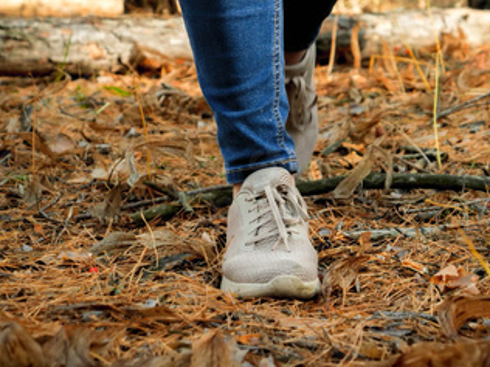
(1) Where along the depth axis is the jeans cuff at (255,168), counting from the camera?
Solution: roughly 103 centimetres
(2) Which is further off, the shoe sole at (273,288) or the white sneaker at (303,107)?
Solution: the white sneaker
